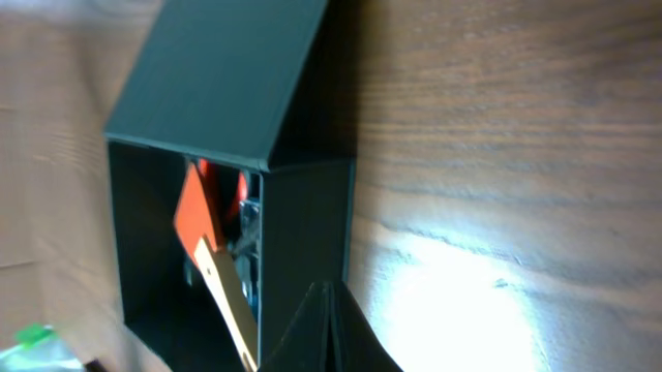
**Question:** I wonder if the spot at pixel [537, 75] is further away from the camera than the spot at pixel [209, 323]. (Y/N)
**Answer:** N

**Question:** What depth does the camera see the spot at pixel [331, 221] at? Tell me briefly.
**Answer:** 8.7 inches or so.

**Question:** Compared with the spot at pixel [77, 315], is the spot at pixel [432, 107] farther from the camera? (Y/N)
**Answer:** N

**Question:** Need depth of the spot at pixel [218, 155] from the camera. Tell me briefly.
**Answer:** Its depth is about 7.2 inches.

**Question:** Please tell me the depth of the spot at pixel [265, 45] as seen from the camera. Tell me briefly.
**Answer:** The spot at pixel [265, 45] sits about 7.5 inches away.

